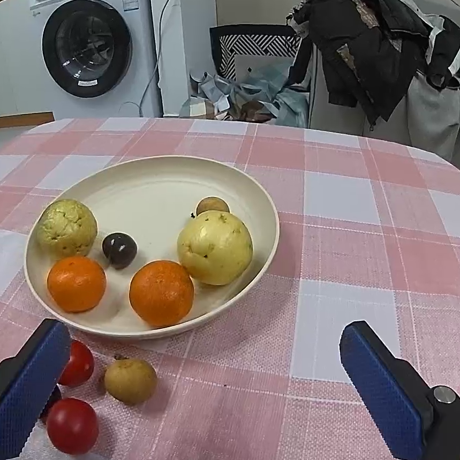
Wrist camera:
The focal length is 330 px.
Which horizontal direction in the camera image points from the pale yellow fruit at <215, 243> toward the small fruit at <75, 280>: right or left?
Left.
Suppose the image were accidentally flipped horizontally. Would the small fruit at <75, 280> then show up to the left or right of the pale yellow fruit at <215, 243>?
Right.
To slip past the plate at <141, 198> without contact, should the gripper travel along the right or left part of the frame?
Right.
